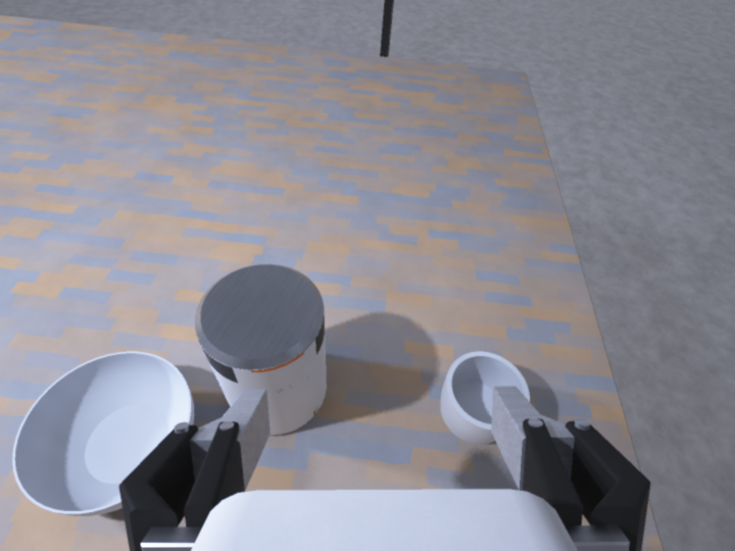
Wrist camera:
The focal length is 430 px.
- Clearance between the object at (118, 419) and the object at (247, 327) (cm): 2.0
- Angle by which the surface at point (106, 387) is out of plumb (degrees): 42
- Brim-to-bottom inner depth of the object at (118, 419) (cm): 3.6
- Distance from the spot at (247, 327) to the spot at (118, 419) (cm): 15.0
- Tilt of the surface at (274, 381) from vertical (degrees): 0
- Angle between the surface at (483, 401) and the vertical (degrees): 90
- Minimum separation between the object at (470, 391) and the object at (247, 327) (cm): 8.6
